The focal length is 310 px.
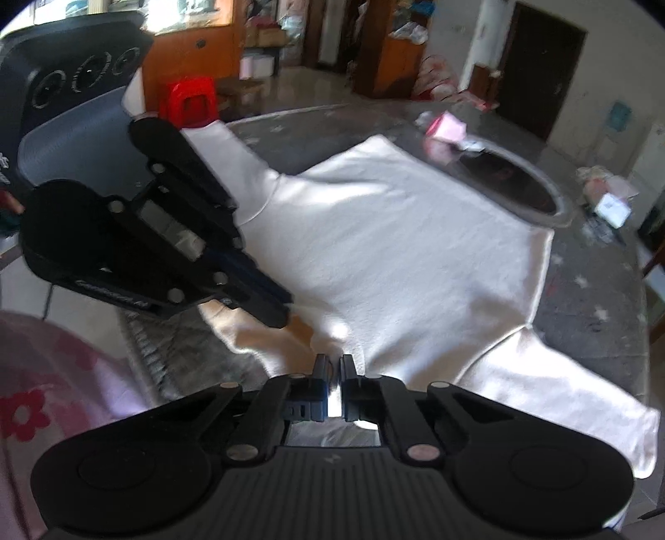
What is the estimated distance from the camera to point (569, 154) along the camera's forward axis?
9.721 ft

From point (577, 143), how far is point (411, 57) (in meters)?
2.468

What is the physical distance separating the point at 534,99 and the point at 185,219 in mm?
4738

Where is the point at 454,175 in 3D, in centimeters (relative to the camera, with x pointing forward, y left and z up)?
(42.7, -18.7, 17.2)

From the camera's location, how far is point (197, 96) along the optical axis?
1433 mm

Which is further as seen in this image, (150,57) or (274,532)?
(150,57)

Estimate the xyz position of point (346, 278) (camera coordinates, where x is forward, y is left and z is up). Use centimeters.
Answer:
(24.8, -1.1, 0.8)

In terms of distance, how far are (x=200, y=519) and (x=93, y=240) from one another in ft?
0.380

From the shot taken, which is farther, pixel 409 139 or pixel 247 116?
pixel 247 116

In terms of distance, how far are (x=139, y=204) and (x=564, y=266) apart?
1.415 feet

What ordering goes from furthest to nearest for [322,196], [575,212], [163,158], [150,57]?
1. [150,57]
2. [575,212]
3. [322,196]
4. [163,158]

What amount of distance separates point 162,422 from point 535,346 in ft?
0.800

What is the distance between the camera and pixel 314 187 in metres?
0.321

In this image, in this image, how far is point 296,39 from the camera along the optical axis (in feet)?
12.013

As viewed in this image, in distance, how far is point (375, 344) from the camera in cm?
20.9

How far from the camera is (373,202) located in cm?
32.7

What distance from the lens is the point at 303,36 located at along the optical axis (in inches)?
144.23

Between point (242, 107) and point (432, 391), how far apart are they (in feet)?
7.007

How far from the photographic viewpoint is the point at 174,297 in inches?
4.91

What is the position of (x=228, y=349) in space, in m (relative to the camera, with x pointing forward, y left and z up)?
(0.200, 0.070, -0.042)

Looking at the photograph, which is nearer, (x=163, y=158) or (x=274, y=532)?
(x=274, y=532)

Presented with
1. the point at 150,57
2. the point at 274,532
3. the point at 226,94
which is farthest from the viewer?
the point at 226,94

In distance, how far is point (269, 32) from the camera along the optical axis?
291.9cm
